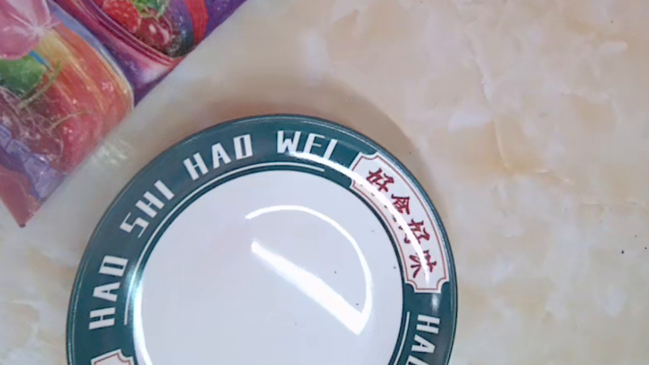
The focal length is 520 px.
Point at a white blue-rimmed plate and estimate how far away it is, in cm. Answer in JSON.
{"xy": [265, 310], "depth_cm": 24.8}
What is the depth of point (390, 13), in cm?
25.0
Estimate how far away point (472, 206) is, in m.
0.276
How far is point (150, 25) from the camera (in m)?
0.199
